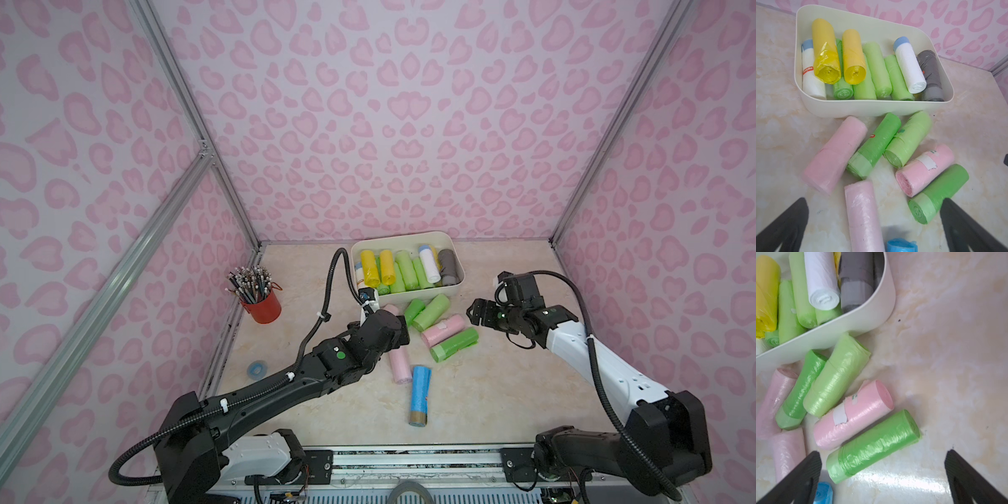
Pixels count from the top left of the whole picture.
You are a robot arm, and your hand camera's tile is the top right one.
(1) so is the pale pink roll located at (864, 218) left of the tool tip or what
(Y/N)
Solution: Y
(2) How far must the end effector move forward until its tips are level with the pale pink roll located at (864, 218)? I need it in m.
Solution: about 0.067 meters
